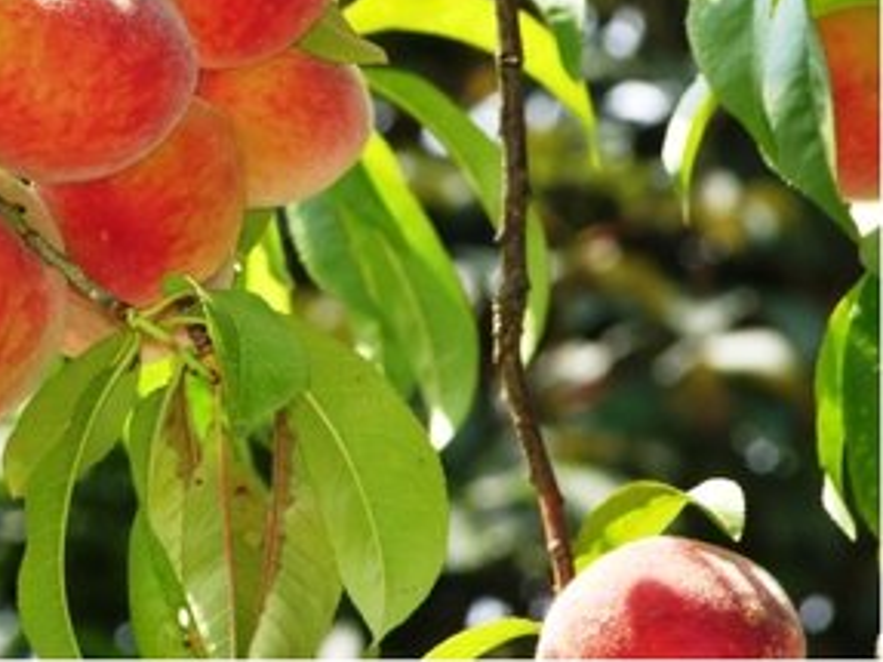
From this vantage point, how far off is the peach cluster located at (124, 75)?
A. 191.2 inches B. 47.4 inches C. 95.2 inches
B.
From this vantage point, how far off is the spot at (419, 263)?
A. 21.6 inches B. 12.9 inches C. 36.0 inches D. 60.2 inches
D.
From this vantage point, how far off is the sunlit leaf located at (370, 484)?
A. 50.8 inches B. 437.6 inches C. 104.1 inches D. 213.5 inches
A.
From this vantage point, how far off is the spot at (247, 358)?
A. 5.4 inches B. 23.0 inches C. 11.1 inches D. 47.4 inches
D.
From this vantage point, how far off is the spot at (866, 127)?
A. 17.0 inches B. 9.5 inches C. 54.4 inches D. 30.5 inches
C.
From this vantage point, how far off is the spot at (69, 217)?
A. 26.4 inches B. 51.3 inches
B.
